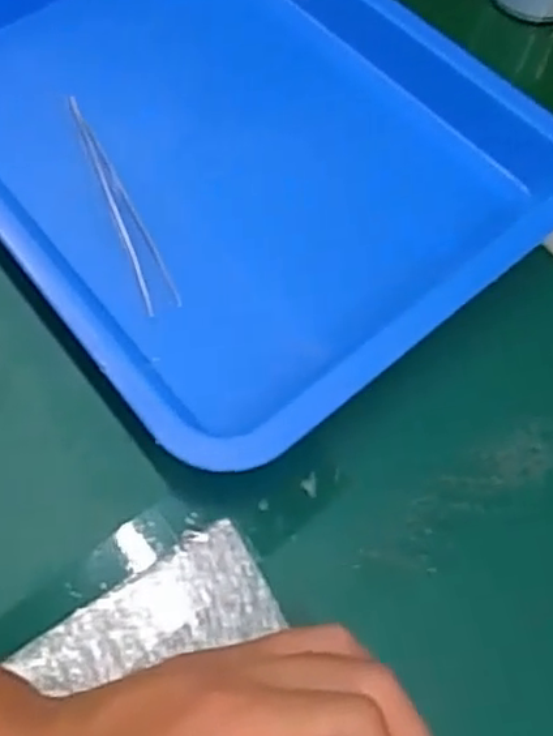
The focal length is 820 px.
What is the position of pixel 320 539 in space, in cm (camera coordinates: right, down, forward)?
(1.7, 6.7, 35.5)

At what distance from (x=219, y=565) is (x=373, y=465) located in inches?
3.05

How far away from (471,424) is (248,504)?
10.3cm

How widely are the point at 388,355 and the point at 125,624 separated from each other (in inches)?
5.90

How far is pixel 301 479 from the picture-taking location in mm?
365

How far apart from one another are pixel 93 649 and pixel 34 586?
0.034 meters

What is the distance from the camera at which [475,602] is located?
353mm

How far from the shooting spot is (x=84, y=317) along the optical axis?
1.243ft

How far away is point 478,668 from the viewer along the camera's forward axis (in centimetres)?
34.3

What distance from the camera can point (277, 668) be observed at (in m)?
0.273

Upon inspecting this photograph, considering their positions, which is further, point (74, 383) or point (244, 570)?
point (74, 383)

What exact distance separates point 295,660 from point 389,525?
9.6 centimetres

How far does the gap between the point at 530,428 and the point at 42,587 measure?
217 millimetres

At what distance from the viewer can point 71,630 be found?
33.2cm

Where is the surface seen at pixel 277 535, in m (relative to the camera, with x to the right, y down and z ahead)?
(-0.001, 0.066, 0.355)

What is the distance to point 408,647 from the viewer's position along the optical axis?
34.4 cm

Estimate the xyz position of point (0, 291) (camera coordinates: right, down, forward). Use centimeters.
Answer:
(-13.5, -3.7, 39.2)

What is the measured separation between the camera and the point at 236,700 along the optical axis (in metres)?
0.253

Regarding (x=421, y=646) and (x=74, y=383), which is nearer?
(x=421, y=646)

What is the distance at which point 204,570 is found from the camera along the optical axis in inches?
13.59
